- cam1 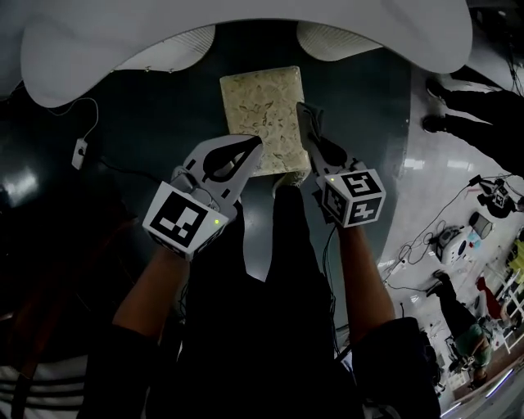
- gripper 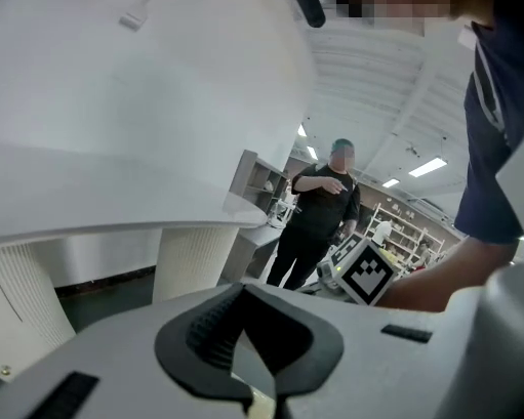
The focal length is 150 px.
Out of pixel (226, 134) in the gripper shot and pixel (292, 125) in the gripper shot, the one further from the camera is pixel (292, 125) in the gripper shot.
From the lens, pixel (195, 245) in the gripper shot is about 45.4 centimetres away.
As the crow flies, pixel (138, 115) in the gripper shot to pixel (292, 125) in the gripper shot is 163.7 centimetres.
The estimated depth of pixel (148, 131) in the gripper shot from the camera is 54.9 centimetres.
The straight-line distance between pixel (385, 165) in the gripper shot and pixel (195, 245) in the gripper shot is 465.0 centimetres.
